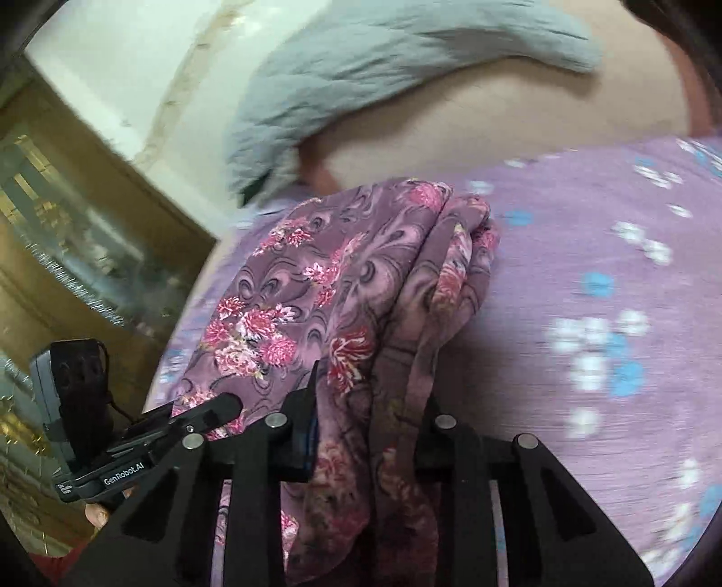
* **depth of point (176, 410):** 14.3 centimeters.
* **camera-to-point (412, 241) distance:** 13.0 centimeters.
* **camera-nearest of point (328, 504) and point (377, 332):** Point (328, 504).
* **real distance point (435, 424) to point (176, 410):** 16.1 centimeters.
* **camera depth of point (435, 424):** 7.8 centimeters.
* **depth at point (414, 480):** 7.2 centimeters.
* **measured depth of point (434, 286):** 10.8 centimeters.
